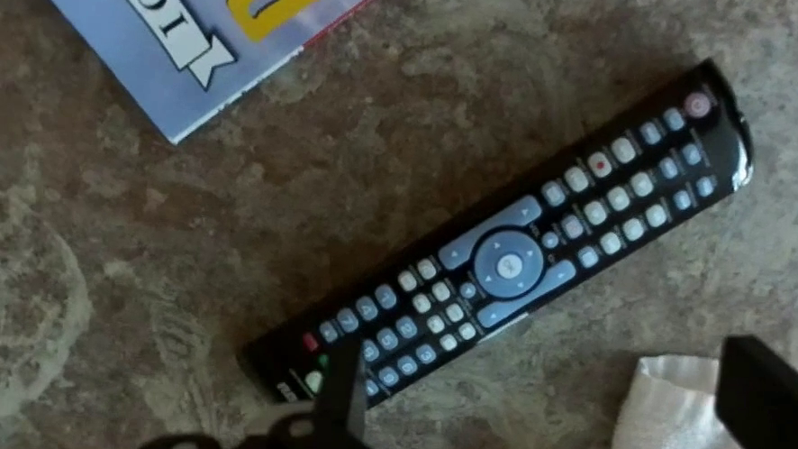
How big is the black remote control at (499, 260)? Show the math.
Real span ≈ 19.5 cm
Edges: (279, 396), (740, 113)
Span in pixels = √((740 - 279)² + (396 - 113)²) = 541 px
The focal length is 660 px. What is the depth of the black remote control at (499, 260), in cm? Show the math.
Distance = focal length · real span / span in pixels = 660 · 19.5 / 541 = 23.8 cm
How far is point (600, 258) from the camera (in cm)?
23.9
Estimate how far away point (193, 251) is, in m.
0.254
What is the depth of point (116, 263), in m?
0.252
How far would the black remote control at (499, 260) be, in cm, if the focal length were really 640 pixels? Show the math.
Distance = focal length · real span / span in pixels = 640 · 19.5 / 541 = 23.1 cm
